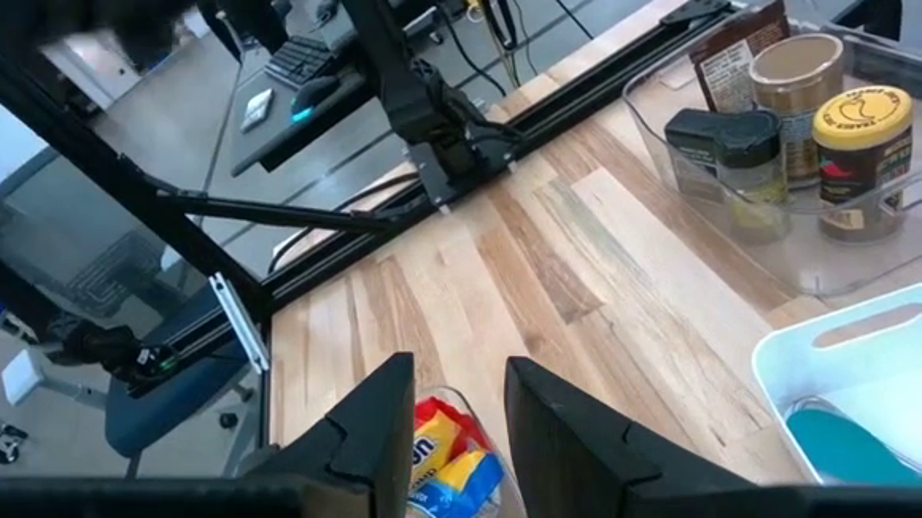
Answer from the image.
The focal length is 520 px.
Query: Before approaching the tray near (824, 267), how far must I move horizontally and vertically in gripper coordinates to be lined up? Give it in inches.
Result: right: 12in; down: 3in
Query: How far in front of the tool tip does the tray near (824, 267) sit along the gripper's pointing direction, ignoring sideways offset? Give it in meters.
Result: 0.29m
